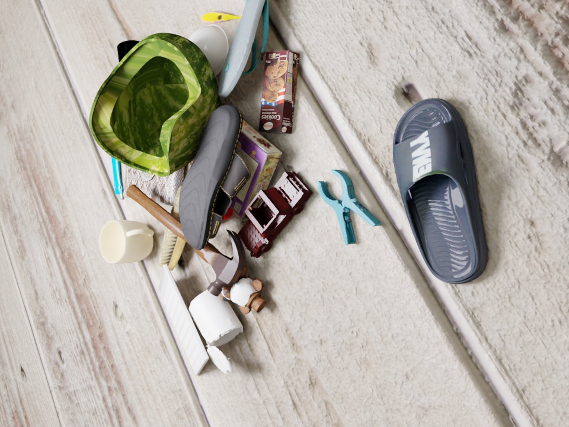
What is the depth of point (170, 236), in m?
1.119
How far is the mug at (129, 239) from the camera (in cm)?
122.1
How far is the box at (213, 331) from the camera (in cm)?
105.2
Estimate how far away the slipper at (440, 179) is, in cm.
76.7
